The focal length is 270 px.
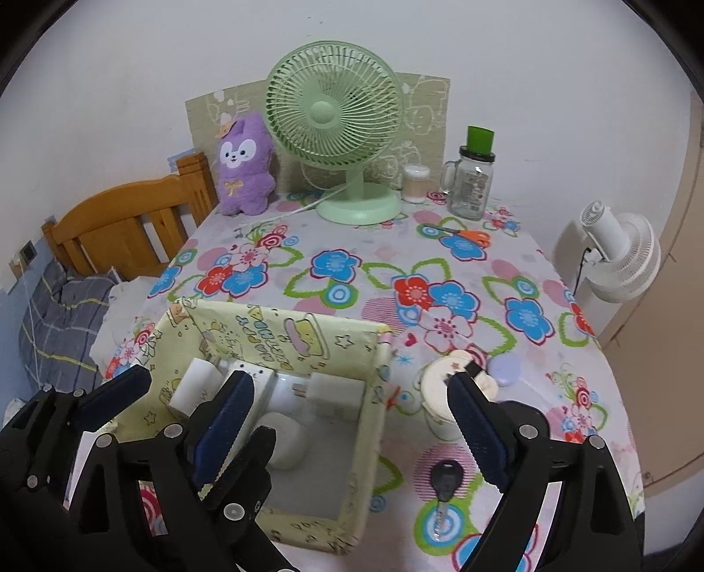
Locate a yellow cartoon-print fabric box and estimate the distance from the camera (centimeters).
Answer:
(374, 436), 13.7 centimeters

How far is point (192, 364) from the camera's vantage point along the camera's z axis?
22.1 cm

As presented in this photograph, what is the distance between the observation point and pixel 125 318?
0.42 m

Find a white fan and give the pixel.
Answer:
(625, 251)

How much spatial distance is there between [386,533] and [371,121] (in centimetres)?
46.5

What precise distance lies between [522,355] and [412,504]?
208 mm

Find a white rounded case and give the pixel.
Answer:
(286, 440)

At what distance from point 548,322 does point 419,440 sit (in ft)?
0.82

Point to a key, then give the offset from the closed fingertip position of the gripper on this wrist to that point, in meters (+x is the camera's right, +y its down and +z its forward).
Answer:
[445,480], offset (0.081, 0.118, 0.058)

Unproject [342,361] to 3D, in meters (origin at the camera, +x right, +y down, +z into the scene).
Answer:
(-0.006, 0.049, 0.218)

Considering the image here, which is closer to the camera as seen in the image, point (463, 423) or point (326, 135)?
point (463, 423)

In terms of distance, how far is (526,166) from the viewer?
517 millimetres

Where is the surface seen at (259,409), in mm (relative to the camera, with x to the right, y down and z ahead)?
(-83, 99, 224)

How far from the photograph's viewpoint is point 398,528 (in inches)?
6.35

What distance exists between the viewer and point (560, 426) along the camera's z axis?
20.2cm

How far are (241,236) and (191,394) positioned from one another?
34.5 centimetres

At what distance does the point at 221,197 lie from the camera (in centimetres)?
51.1

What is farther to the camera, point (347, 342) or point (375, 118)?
point (375, 118)

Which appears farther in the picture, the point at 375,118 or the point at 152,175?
the point at 152,175

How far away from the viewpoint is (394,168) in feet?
1.86

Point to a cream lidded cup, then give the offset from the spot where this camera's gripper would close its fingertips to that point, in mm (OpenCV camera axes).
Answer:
(440, 387), offset (88, 48, 117)

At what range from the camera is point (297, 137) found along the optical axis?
350 millimetres

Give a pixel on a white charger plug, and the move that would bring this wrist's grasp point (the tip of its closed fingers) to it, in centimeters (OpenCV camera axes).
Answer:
(339,396), offset (-0.9, 4.0, 7.8)
